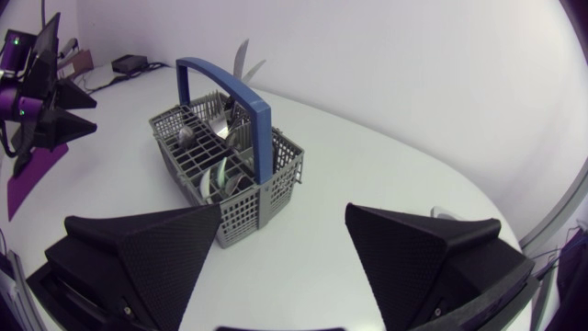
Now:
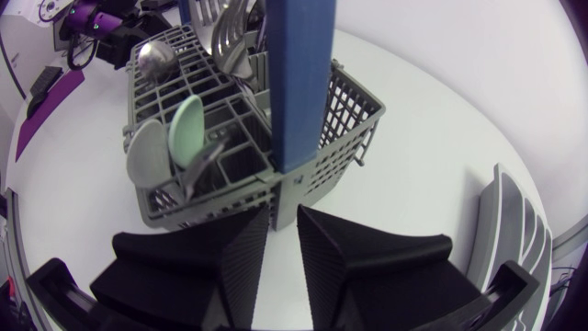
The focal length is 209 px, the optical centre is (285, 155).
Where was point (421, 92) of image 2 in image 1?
[366, 154]
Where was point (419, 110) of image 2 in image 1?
[363, 174]
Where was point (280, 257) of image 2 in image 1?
[261, 306]
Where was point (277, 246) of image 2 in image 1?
[258, 299]
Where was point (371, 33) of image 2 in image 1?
[322, 101]
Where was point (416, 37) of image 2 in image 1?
[362, 99]
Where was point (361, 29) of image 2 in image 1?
[313, 98]
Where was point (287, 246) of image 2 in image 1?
[264, 298]
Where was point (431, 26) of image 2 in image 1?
[375, 88]
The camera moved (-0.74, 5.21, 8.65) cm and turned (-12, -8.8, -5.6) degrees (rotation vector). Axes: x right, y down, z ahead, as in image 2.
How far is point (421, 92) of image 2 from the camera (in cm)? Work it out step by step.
Same point in image 1: (366, 154)
Lens distortion: too large to triangulate
Depth ≈ 34.6 cm
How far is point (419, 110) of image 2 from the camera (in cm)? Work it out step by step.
Same point in image 1: (363, 174)
Lens distortion: too large to triangulate
Depth ≈ 31.1 cm
